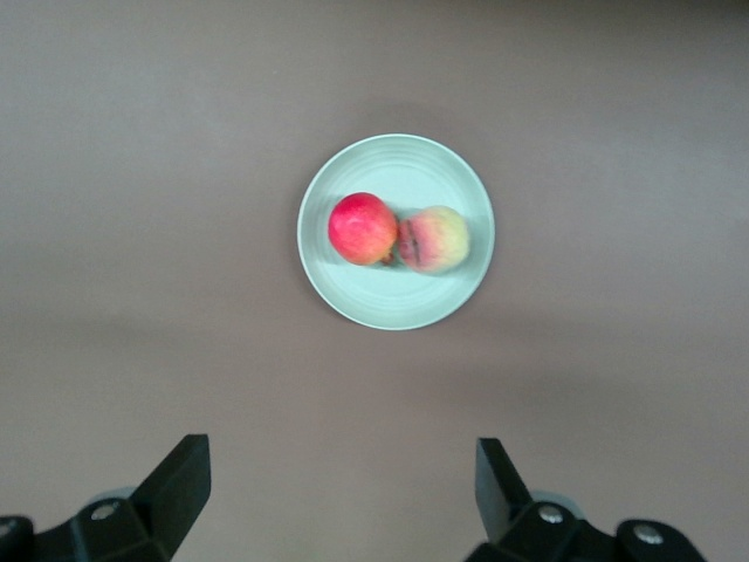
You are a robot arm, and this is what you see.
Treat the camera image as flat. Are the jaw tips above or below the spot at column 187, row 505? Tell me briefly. In the camera image, the jaw tips are above the spot at column 187, row 505.
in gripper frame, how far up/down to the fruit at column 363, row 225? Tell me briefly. It's 83 millimetres up in the gripper's frame.
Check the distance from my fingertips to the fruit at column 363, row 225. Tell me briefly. Close to 336 millimetres.
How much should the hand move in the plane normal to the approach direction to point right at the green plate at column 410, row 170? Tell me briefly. It's 53 millimetres to the right and 148 millimetres up.
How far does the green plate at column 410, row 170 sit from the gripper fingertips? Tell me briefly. Looks like 418 millimetres.
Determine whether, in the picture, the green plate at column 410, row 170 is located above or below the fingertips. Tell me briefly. The green plate at column 410, row 170 appears above the fingertips in the picture.
